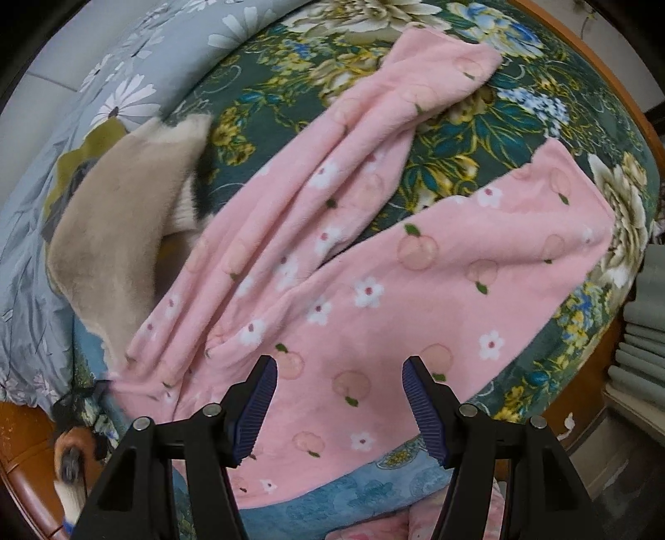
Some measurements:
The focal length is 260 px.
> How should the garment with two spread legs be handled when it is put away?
Lay one leg over the other, then fold.
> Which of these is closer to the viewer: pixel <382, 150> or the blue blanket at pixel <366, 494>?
pixel <382, 150>
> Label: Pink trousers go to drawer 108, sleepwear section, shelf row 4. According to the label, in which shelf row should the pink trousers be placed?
The pink trousers should be placed in shelf row 4.
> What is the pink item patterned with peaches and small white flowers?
A pair of trousers
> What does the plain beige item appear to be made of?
It appears to be made of a soft, fuzzy fabric.
